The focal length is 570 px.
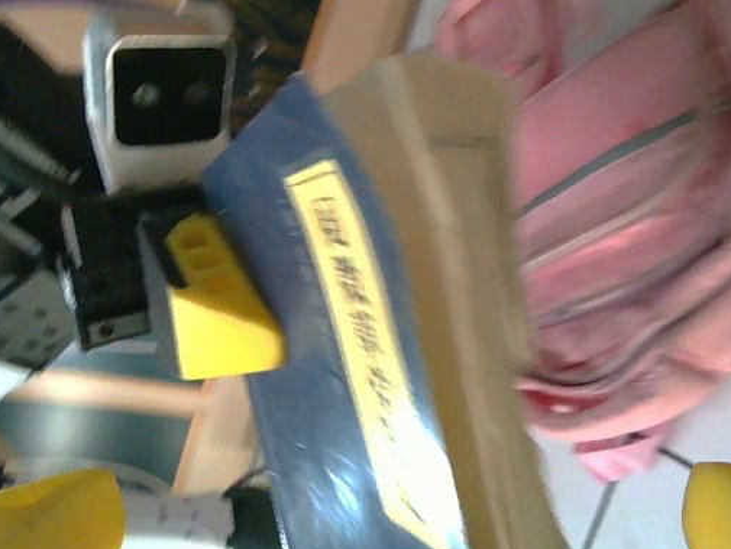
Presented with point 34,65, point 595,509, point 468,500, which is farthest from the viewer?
point 595,509

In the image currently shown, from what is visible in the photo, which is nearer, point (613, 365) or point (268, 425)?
point (268, 425)

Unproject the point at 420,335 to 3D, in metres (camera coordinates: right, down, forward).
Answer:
(0.011, 0.012, 0.113)

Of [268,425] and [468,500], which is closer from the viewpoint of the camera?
[468,500]

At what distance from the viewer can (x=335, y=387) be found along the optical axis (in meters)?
0.153

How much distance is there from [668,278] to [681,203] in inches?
1.78

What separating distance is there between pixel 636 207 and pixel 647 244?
0.077ft

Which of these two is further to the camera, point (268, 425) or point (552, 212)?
point (552, 212)

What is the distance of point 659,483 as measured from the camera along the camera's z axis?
34.2cm

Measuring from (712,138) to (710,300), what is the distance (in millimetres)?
90

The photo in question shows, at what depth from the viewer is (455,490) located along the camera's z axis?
0.114 meters

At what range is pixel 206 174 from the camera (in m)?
0.210

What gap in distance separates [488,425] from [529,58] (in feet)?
1.390

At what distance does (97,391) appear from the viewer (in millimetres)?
789

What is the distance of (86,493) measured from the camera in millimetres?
85

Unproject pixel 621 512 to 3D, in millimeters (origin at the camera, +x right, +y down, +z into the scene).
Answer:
(165, 153, 358)

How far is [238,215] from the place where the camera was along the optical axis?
0.612 ft

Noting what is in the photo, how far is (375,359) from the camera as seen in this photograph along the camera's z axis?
0.128 metres

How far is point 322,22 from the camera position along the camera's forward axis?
788mm

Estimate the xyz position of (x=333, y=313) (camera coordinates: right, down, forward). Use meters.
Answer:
(-0.008, 0.010, 0.141)

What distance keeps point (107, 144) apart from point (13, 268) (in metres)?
0.124

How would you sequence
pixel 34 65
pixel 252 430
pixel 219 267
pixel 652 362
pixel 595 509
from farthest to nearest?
pixel 252 430
pixel 595 509
pixel 652 362
pixel 34 65
pixel 219 267

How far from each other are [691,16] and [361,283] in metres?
0.330
